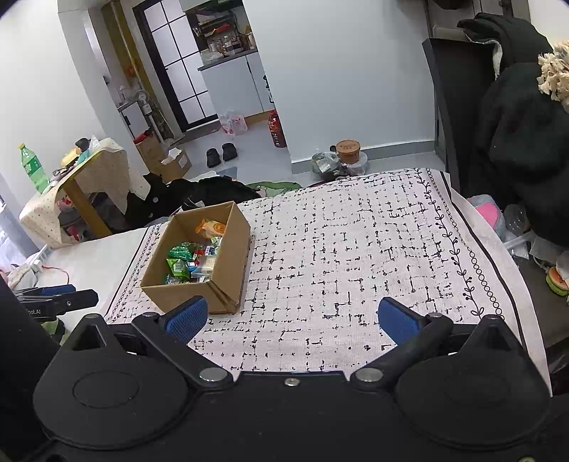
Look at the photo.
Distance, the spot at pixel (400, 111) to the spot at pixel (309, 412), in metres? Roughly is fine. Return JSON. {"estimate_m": 1.60}
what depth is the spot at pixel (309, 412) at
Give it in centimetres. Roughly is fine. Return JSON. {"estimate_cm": 5}
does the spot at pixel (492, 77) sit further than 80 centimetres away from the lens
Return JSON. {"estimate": false}
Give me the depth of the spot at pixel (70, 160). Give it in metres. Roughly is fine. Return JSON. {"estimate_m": 0.80}
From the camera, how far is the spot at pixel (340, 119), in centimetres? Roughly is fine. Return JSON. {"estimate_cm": 140}
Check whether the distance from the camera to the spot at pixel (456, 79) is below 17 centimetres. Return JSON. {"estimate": false}
